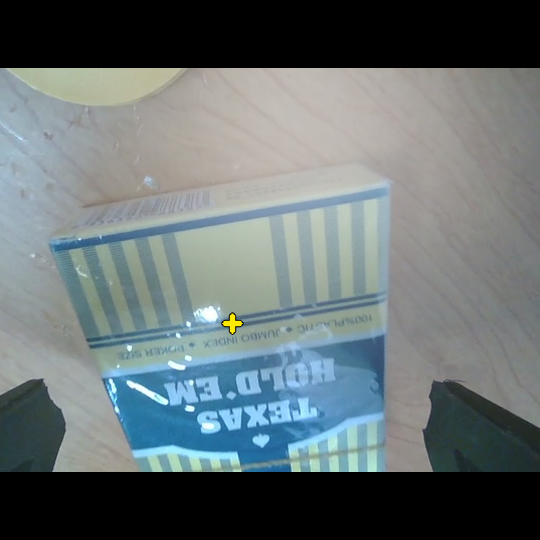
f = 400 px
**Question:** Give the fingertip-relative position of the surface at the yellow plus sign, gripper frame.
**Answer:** Approximately 0.1 inches to the left, 0.9 inches up and 0.1 inches back.

